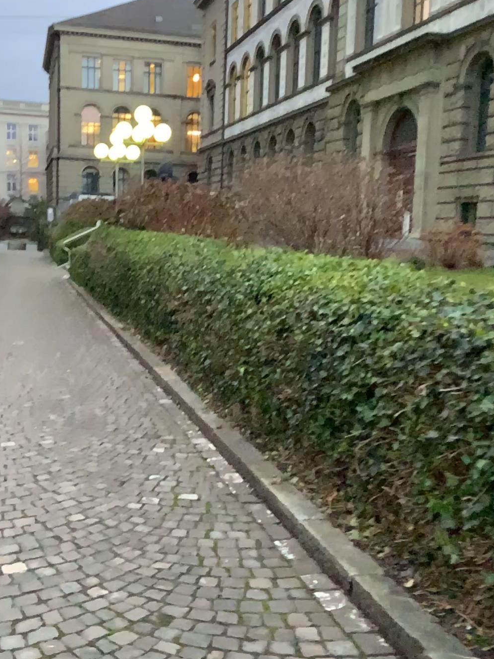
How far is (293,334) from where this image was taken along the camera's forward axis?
4880mm

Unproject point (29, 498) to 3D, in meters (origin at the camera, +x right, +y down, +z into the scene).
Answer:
(-1.18, 0.92, 4.26)

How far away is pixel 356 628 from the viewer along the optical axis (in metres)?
2.97

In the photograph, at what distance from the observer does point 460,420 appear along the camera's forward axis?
320 centimetres

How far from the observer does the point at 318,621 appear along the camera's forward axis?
9.90 ft

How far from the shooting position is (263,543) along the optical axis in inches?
148

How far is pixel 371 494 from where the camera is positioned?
12.5 feet

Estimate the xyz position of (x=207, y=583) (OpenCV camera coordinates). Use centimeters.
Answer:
(-16, 106, 330)

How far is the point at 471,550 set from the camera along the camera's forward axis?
300 cm

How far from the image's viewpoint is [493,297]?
12.6ft

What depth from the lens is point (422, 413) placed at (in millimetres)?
3464

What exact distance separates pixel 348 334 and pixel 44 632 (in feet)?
7.30

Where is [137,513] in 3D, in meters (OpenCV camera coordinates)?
(-0.57, 0.95, 4.08)
